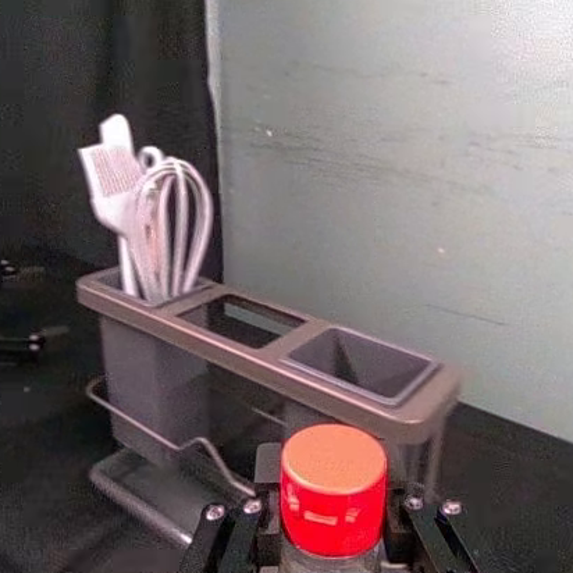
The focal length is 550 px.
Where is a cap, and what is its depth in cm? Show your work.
Location: (320, 523)
Edges: (331, 556), (335, 424)
Size in the image = sqrt((335 - 331)**2 + (556 - 424)**2) = 132 px
Physical size ~ 3.0 cm
Distance from the camera = focal length * physical size / size in the image = 550 * 3.0 / 132 = 12.5 cm
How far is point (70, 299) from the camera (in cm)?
68.3
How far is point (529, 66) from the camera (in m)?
0.668
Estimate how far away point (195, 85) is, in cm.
91.0
